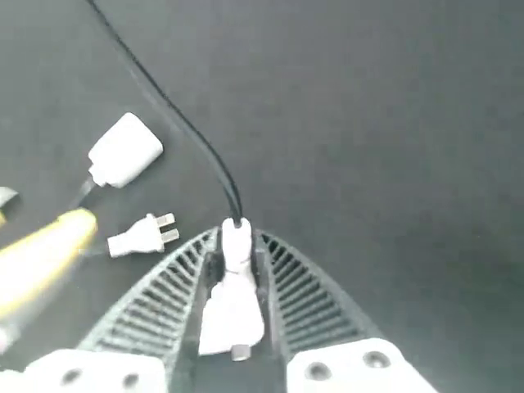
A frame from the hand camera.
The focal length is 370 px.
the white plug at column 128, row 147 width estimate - 1.6 inches
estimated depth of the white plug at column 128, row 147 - 11.6 inches
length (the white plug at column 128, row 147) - 2.4 inches
